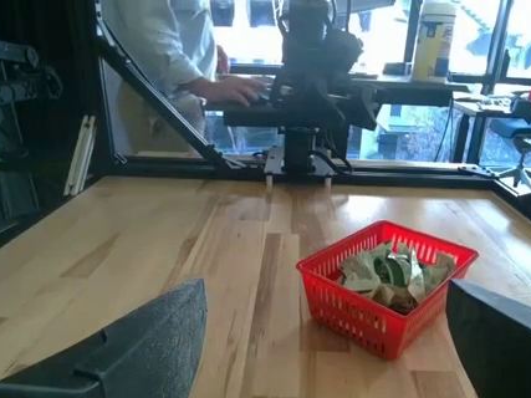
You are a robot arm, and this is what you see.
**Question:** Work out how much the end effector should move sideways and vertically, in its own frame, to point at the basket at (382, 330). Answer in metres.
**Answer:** 0.06m right and 0.13m down.

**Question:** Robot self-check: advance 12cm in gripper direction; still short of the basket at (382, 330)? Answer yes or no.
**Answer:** Yes.

